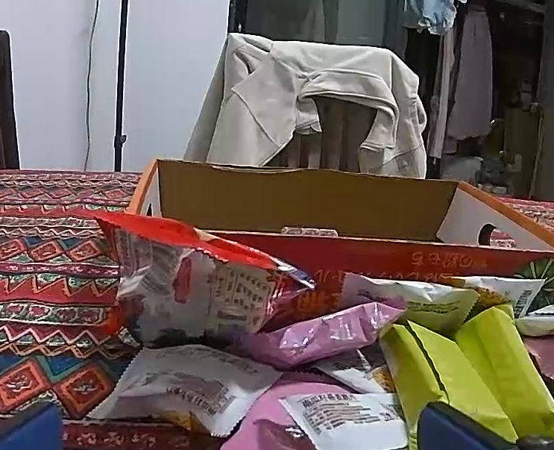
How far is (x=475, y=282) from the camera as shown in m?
0.35

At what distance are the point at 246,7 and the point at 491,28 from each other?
2.27 m

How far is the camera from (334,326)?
286 mm

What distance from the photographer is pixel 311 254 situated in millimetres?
353

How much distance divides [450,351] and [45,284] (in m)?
0.30

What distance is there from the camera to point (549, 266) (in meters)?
0.38

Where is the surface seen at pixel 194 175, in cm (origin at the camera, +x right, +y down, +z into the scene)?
(-8.3, -5.1, 56.5)

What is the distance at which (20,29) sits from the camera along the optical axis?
4.096ft

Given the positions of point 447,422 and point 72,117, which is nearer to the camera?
point 447,422

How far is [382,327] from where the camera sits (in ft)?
1.00

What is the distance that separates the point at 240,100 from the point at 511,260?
1021 millimetres

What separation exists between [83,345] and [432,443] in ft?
0.85

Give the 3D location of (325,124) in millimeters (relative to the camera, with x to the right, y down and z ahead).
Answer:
(122, -253, 1385)

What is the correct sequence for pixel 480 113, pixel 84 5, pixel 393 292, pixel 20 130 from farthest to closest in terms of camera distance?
1. pixel 480 113
2. pixel 84 5
3. pixel 20 130
4. pixel 393 292

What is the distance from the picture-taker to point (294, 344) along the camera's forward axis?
0.27m

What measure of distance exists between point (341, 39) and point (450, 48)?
53.97 inches

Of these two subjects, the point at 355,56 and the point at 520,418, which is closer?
the point at 520,418

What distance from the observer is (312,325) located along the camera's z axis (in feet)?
0.92

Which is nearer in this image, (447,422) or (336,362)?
(447,422)

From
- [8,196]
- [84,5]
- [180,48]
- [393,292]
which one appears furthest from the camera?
[180,48]

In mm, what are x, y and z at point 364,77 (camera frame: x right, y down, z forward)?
(219, -364, 1341)

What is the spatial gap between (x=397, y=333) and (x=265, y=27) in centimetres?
202.8

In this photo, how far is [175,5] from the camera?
6.195 feet
